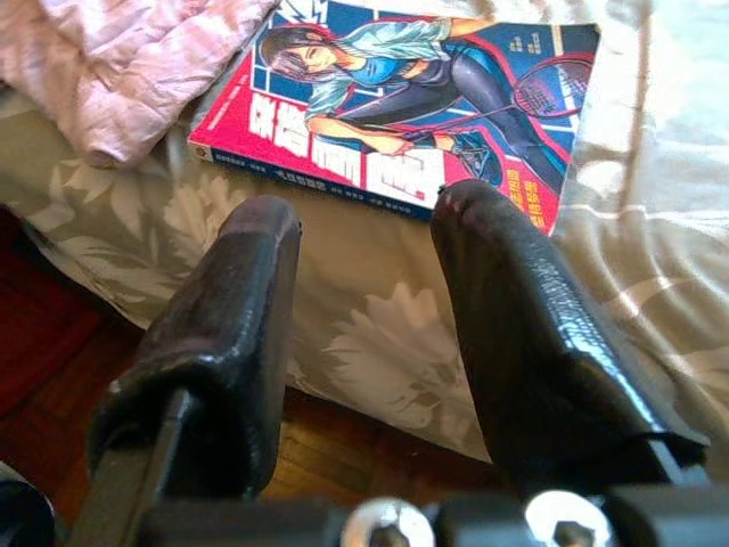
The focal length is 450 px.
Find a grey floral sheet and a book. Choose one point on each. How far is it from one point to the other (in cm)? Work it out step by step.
Grey floral sheet: at (641, 233), depth ≈ 23.8 cm
Book: at (376, 107), depth ≈ 27.4 cm
Difference across the image ≈ 16.1 cm
Depth difference = 27.4 − 23.8 = 3.6 cm
Straight-line distance = √(difference across the image² + depth difference²) = √(16.1² + 3.6²) = 16.5 cm
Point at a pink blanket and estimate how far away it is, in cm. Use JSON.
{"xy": [112, 67], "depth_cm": 28.0}
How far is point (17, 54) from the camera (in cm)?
29.4
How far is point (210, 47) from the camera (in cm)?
29.1
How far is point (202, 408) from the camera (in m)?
0.07
